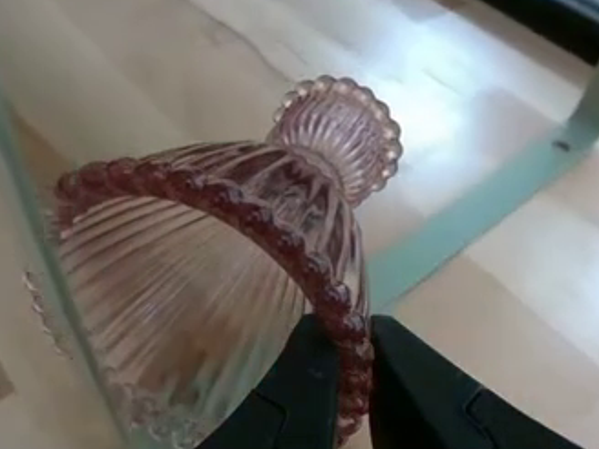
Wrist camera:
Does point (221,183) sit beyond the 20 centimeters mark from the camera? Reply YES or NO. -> NO
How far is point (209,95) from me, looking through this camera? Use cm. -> 23.4 centimeters
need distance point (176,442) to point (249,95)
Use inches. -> 5.7 inches
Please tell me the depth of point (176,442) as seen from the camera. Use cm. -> 13.1 centimeters
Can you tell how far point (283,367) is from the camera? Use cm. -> 8.2 centimeters
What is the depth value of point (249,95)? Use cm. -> 23.6 centimeters
